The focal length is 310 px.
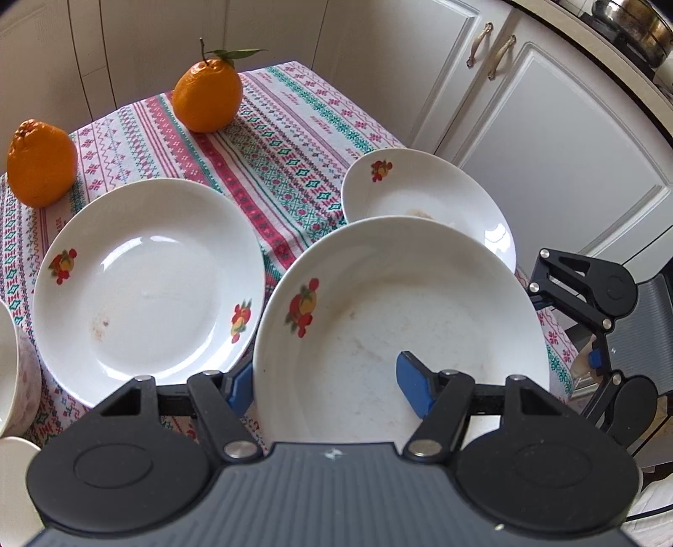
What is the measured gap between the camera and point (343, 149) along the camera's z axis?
1.089ft

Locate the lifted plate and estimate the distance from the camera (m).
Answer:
(400,324), 0.177 m

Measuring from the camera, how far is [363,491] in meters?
0.05

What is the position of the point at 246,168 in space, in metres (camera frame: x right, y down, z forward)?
(-0.086, -0.114, 0.288)

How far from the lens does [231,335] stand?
0.19 metres

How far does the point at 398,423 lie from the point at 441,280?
8.9 cm

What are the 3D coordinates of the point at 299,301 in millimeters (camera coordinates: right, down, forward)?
(-16, 9, 153)

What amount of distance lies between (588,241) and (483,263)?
2.256 feet

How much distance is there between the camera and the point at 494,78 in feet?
1.88

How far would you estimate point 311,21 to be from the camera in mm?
838

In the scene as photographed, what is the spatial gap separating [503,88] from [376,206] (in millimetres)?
610

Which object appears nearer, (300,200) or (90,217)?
(90,217)

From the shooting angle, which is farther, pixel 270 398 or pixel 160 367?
pixel 160 367

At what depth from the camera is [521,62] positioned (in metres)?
0.49

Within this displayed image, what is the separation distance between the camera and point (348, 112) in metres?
0.37

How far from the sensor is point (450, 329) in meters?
0.18

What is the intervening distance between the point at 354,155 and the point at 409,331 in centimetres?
23.0

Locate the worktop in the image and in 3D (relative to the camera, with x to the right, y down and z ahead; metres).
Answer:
(274, 139), at (-0.065, -0.158, 0.316)

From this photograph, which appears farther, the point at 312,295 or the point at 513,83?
the point at 513,83
